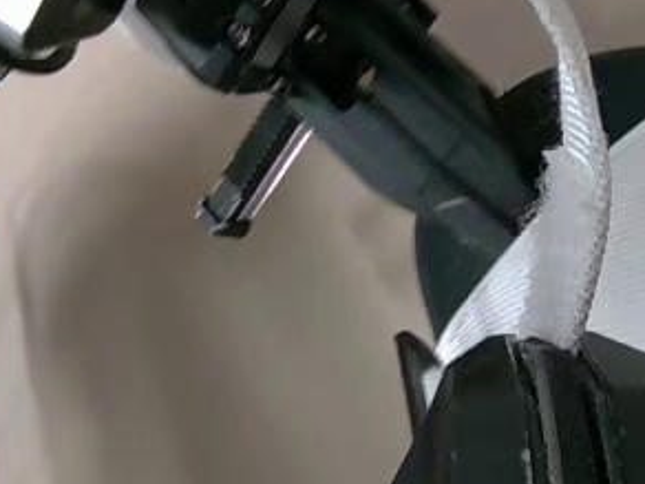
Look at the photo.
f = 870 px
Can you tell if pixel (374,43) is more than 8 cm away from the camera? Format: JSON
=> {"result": true}
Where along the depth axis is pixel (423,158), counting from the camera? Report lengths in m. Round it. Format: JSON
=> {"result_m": 0.18}
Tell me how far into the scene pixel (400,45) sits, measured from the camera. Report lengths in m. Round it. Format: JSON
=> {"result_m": 0.18}
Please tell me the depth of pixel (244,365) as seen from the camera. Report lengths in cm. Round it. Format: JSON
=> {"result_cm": 26}
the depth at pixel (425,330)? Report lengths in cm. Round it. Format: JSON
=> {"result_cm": 22}
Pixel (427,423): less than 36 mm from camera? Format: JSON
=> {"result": false}
